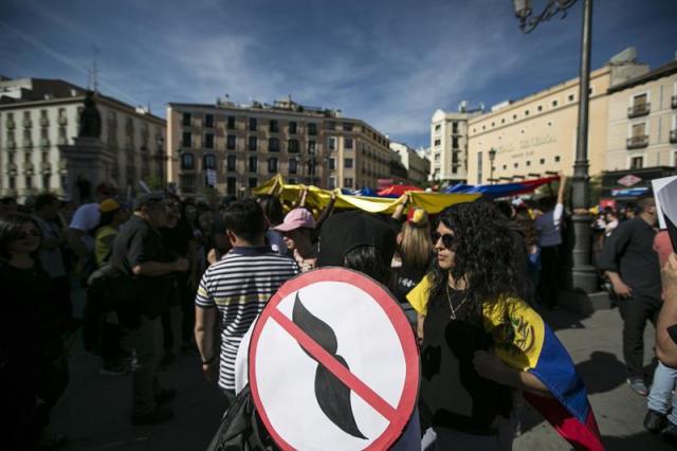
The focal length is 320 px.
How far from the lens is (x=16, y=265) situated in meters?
2.17

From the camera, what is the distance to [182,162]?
171 ft

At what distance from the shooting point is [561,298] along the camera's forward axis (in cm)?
596

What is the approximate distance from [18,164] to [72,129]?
1334cm

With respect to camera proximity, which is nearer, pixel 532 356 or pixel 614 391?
pixel 532 356

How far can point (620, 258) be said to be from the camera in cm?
355

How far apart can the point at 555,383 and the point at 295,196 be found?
20.4 ft

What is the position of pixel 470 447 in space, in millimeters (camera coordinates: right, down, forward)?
(610, 1027, 1498)

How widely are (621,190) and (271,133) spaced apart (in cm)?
4735

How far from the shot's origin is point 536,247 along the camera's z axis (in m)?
5.49

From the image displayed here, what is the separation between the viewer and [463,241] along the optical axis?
5.15 ft

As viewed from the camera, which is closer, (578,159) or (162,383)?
(162,383)

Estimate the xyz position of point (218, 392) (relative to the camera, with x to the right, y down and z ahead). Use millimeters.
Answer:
(-1229, 1705, 3309)

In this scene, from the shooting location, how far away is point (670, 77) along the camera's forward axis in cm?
3008

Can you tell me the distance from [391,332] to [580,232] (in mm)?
6736

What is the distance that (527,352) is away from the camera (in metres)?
1.36

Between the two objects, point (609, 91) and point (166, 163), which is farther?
point (166, 163)

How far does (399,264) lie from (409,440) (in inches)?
114

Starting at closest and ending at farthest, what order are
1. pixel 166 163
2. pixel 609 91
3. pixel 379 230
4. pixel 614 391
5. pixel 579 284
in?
1. pixel 379 230
2. pixel 614 391
3. pixel 579 284
4. pixel 609 91
5. pixel 166 163

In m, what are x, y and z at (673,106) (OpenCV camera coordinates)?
(31.42, -11.17, 30.34)

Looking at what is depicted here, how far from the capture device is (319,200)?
6.43 meters

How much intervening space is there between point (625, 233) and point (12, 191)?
8217cm

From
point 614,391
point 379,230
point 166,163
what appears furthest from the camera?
point 166,163
